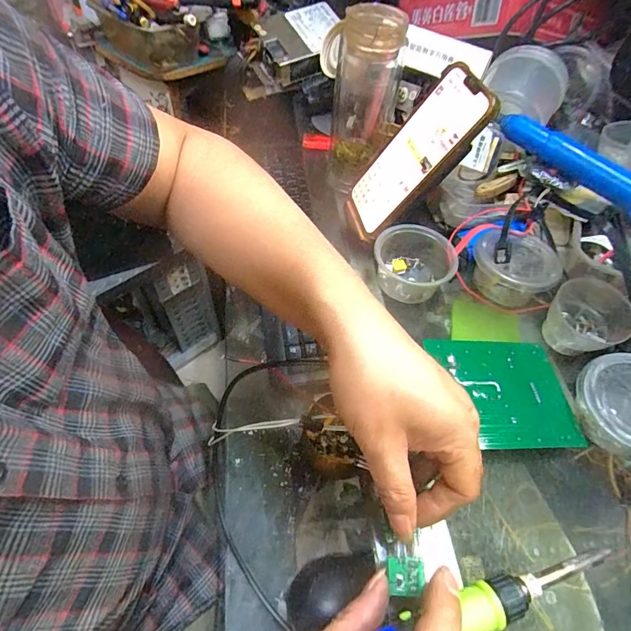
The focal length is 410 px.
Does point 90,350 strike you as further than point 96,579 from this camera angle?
Yes

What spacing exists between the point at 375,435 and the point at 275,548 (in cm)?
22.0

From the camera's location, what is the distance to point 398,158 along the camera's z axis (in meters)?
0.414

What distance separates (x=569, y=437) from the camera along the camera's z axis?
31.4 centimetres

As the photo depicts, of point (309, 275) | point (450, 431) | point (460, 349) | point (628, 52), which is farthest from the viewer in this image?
point (628, 52)

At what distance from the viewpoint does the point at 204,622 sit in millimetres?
409

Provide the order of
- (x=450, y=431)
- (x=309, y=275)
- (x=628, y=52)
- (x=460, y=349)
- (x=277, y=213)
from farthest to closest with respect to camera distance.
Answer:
(x=628, y=52)
(x=460, y=349)
(x=277, y=213)
(x=309, y=275)
(x=450, y=431)

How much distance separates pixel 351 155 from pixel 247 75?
0.297 meters

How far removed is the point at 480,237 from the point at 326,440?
26.3cm

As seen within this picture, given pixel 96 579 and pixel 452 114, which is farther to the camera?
pixel 452 114

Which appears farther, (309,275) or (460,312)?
(460,312)

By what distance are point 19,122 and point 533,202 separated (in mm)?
442

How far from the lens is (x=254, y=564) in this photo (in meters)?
0.372

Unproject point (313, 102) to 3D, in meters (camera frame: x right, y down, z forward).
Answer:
(-0.003, -0.312, 0.597)

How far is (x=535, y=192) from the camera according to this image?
430 mm

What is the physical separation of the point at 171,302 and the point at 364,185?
30.68 inches

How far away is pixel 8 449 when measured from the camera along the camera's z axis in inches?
9.17

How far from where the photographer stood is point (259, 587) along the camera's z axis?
1.190 feet

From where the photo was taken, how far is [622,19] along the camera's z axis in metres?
0.425

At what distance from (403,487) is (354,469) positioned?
0.184m

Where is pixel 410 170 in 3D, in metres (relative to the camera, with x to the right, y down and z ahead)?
(0.092, -0.140, 0.391)

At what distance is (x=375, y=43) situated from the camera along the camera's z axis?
1.188 ft

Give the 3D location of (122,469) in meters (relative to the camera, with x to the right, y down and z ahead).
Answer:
(-0.149, 0.119, 0.318)
